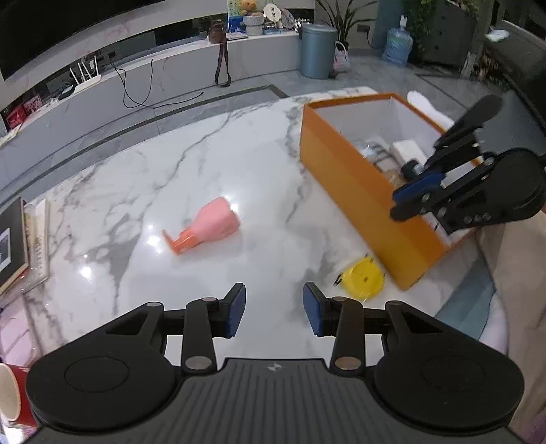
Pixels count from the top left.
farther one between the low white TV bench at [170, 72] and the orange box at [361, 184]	The low white TV bench
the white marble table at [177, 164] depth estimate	17.9 inches
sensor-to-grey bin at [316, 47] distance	55.4 inches
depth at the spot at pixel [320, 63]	59.3 inches
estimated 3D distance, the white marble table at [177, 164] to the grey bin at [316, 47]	60.4 inches
